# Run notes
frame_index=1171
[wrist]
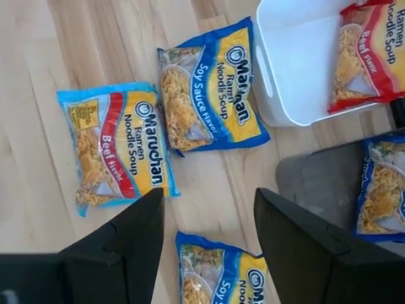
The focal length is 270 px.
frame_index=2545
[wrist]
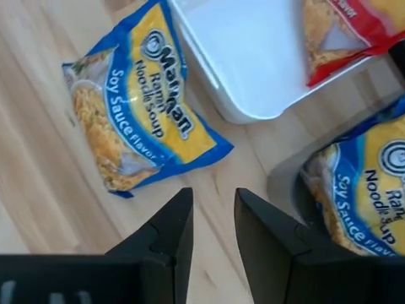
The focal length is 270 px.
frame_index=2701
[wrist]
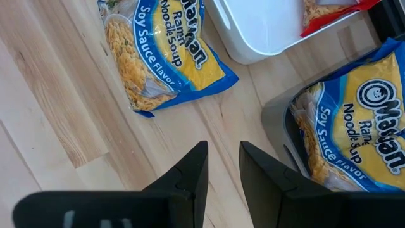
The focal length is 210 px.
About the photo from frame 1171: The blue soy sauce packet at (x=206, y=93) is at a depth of 301 mm.
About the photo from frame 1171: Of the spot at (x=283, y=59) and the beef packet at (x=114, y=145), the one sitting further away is the spot at (x=283, y=59).
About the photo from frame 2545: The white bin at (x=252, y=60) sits 270 mm from the camera.
